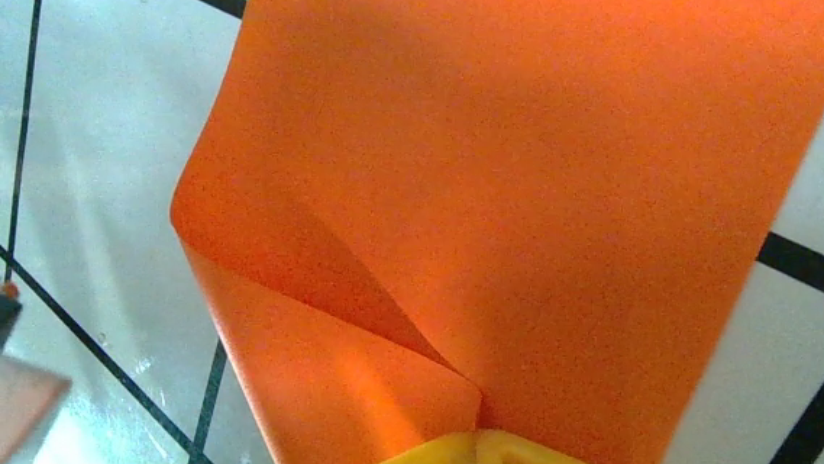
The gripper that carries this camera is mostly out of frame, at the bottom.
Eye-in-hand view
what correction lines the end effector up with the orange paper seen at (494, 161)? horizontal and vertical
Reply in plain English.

I'd say 0.3 cm right and 4.5 cm up.

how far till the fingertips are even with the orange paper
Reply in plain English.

About 1.7 cm.

